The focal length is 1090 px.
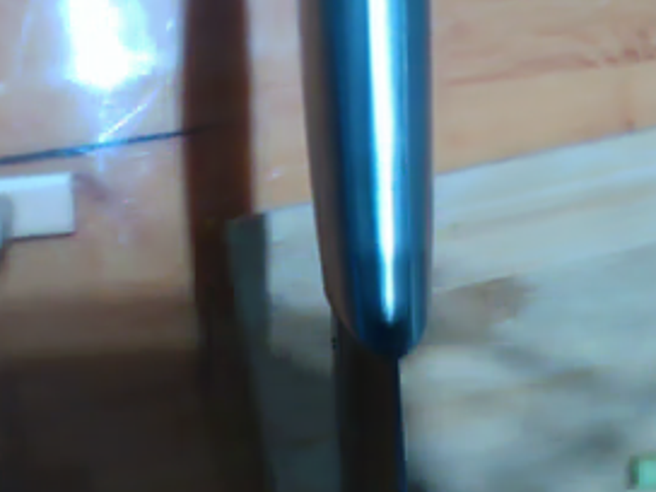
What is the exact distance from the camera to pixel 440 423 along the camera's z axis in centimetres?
36.1

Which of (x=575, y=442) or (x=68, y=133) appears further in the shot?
(x=575, y=442)

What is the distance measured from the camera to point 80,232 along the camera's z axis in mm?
346

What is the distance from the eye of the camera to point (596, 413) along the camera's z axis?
1.224ft

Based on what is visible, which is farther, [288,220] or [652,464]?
[652,464]

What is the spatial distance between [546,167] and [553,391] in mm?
73

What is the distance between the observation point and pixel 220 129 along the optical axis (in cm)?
35.4

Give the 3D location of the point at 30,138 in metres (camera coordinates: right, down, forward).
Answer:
(-0.095, -0.034, 0.340)

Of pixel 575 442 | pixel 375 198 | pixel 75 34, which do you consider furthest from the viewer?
pixel 575 442

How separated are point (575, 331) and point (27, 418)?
0.596 ft

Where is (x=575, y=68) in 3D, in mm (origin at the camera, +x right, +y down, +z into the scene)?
(82, -59, 381)

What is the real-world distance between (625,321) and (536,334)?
0.03 meters

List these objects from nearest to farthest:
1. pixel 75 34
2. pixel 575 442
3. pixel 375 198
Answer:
pixel 375 198, pixel 75 34, pixel 575 442

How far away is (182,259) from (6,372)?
0.224ft

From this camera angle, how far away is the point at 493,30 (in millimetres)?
373

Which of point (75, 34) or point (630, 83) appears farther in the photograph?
point (630, 83)

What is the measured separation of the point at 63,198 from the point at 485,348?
0.474 ft

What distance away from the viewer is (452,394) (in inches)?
14.23

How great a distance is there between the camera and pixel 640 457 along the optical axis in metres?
0.38

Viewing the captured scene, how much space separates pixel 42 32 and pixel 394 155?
8.01 inches

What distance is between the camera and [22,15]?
33.7 centimetres

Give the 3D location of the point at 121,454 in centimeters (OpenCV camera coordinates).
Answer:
(-6.8, 6.9, 35.5)

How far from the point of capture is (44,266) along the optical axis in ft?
1.13
